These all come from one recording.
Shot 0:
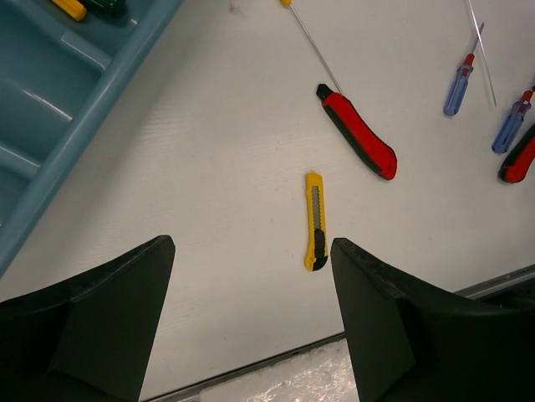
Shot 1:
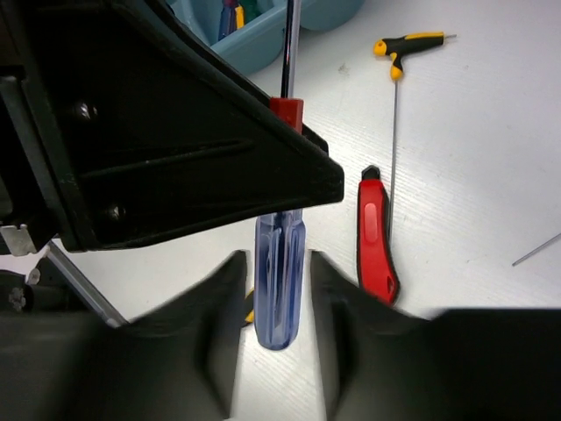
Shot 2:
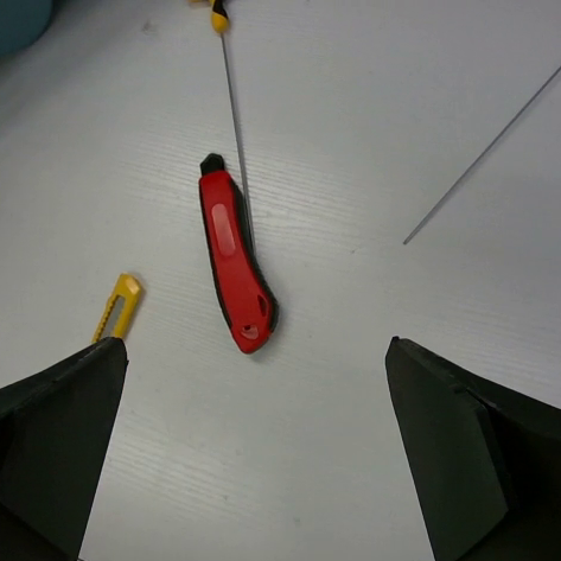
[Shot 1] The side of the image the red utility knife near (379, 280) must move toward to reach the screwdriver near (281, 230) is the left.
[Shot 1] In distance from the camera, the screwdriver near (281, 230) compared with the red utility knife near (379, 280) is closer.
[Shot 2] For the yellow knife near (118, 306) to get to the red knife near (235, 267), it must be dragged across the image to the right.
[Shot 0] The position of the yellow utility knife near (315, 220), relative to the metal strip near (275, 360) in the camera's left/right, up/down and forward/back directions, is 5.2cm right, 17.9cm up and 1.0cm forward.
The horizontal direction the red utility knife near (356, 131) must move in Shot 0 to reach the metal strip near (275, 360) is left.
